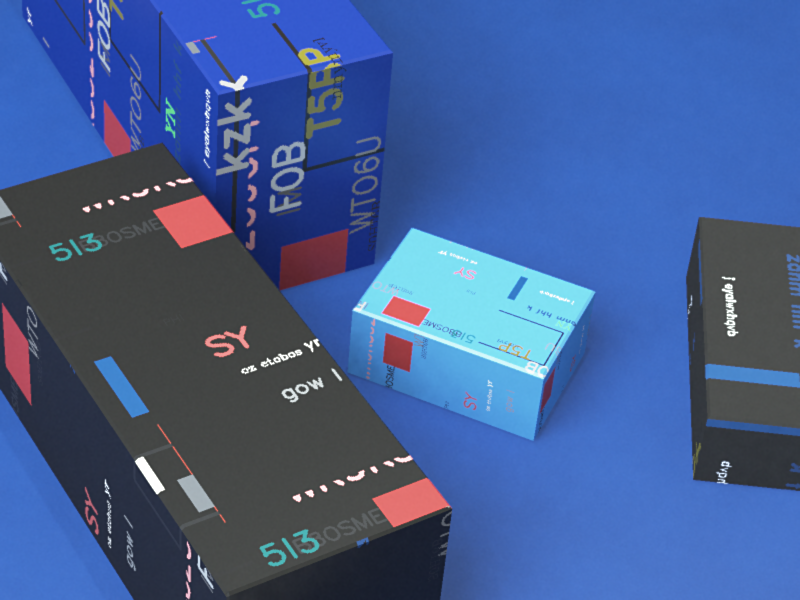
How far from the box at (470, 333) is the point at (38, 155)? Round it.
That's roughly 7 inches.
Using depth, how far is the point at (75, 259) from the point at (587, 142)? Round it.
Approximately 9 inches.
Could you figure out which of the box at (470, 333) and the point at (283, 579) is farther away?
It would be the box at (470, 333).
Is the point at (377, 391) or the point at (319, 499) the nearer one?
The point at (319, 499) is nearer the lens.
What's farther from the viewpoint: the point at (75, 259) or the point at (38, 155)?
The point at (38, 155).
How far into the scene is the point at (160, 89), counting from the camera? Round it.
It's roughly 28 inches from the lens.
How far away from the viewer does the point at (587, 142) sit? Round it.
Somewhere near 32 inches.
